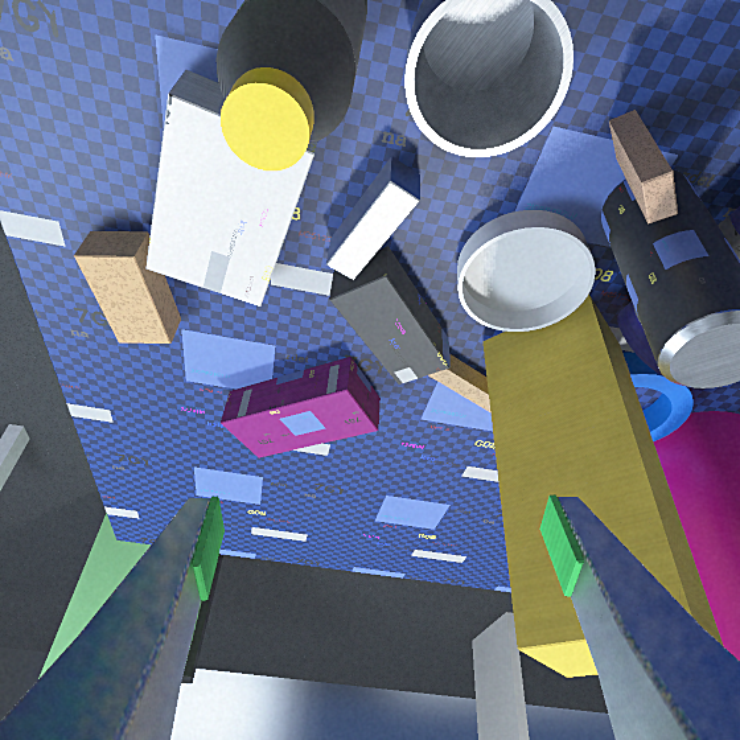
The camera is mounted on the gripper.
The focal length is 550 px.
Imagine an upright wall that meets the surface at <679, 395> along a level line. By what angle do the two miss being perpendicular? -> About 0 deg
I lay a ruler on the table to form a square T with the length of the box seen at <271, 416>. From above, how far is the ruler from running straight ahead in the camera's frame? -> About 25 deg
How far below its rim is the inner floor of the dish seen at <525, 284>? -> About 0.019 metres
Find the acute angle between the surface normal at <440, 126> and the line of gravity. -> About 89 deg
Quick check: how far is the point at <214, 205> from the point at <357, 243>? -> About 0.089 metres
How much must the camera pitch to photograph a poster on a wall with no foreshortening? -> About 42 deg
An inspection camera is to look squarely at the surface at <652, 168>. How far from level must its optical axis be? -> About 0 deg
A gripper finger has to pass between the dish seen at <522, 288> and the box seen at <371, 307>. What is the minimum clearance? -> About 0.030 metres
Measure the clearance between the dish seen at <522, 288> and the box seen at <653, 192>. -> About 0.045 metres
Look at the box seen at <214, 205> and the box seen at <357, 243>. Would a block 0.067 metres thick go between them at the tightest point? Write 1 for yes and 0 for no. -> 0
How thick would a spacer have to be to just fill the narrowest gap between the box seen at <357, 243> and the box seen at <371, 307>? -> About 0.005 metres
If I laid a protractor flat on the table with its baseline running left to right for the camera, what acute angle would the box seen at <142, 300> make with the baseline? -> About 89 deg
